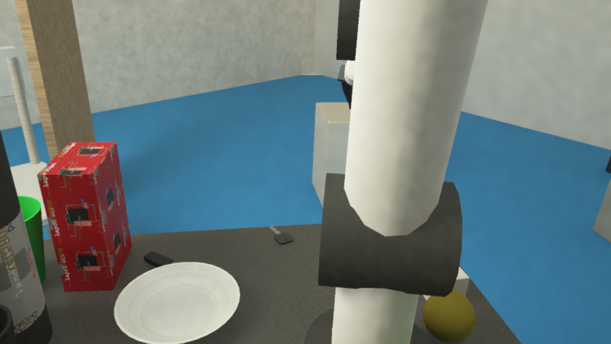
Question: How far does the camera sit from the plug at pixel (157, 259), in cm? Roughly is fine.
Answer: Estimated at 61 cm.

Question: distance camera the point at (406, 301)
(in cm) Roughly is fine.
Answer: 39 cm, roughly.

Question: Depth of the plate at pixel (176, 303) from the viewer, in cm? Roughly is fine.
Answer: Somewhere near 54 cm.

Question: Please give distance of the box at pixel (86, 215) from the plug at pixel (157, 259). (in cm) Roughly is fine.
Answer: Estimated: 13 cm.

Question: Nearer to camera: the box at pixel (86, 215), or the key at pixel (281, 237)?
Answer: The box is closer to the camera.

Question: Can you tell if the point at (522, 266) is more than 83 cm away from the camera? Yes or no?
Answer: Yes

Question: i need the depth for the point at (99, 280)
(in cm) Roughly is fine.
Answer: Approximately 56 cm.

